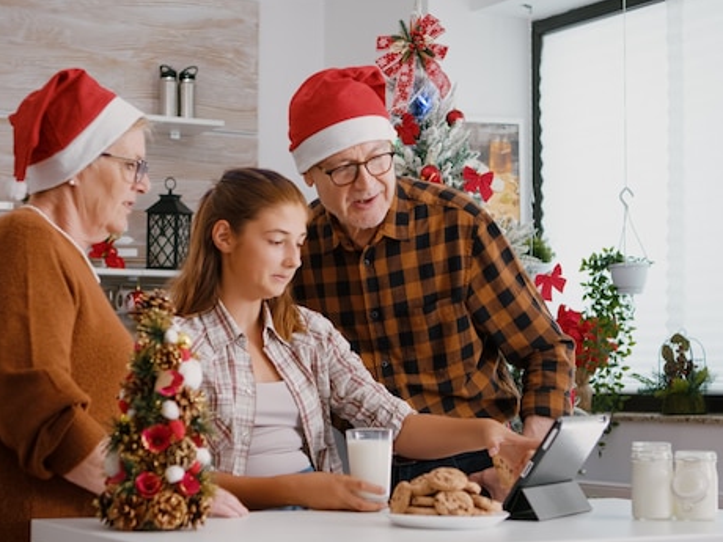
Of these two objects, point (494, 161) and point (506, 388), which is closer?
point (506, 388)

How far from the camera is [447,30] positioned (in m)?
5.23

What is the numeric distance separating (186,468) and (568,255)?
3656mm

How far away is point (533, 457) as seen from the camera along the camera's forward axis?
207cm

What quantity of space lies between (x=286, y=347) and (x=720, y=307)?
104 inches

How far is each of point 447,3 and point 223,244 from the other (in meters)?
3.03

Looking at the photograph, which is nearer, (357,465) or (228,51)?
(357,465)

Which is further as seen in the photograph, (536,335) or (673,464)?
(536,335)

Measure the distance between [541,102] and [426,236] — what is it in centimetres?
272

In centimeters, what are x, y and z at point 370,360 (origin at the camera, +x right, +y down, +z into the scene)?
(2, 18, 285)

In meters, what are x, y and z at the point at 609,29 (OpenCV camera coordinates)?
(0.93, -0.91, 5.20)

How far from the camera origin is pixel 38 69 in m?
5.26

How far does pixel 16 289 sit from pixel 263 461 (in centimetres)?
58

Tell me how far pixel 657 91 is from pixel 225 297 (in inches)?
116

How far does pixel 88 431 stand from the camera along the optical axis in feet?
6.25

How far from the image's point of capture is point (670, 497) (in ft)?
6.82

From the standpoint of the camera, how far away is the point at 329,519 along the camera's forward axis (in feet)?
6.58

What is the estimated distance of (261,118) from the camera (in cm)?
568

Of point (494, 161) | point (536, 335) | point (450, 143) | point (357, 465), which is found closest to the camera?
point (357, 465)

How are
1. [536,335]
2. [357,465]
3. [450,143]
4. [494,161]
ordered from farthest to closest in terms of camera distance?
[494,161]
[450,143]
[536,335]
[357,465]

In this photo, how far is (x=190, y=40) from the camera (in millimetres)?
5579

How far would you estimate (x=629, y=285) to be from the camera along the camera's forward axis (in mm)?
4785

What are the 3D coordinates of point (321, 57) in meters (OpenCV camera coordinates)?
(-0.17, -0.89, 5.79)
